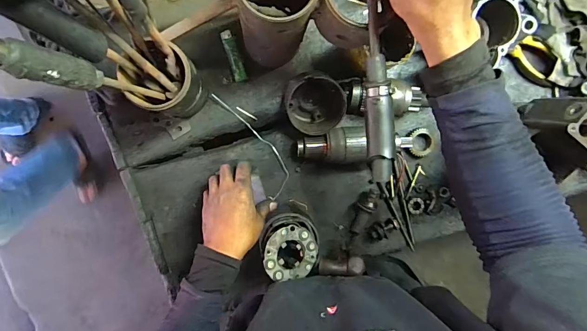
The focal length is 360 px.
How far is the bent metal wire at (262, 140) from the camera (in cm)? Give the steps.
Opposite edges: (213, 93), (274, 201)
Real span: about 20.2 cm
Span in pixels = sqrt((274 - 213)^2 + (201 - 93)^2) = 124 px
Distance = focal length * real span / span in pixels = 360 * 20.2 / 124 = 58.6 cm
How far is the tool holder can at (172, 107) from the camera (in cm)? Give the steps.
Opposite edges: (145, 40), (205, 103)
Real span: about 11.8 cm
Span in pixels = sqrt((205 - 145)^2 + (103 - 40)^2) = 87 px
Distance = focal length * real span / span in pixels = 360 * 11.8 / 87 = 48.8 cm
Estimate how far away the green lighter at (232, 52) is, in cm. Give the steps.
Opposite edges: (226, 29), (242, 82)
Real span: about 8.8 cm
Span in pixels = sqrt((242 - 226)^2 + (82 - 29)^2) = 55 px
Distance = focal length * real span / span in pixels = 360 * 8.8 / 55 = 57.6 cm
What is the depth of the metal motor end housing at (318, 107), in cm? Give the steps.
Opposite edges: (282, 103), (346, 103)
Real span: about 10.2 cm
Span in pixels = 346 - 282 = 64 px
Distance = focal length * real span / span in pixels = 360 * 10.2 / 64 = 57.4 cm
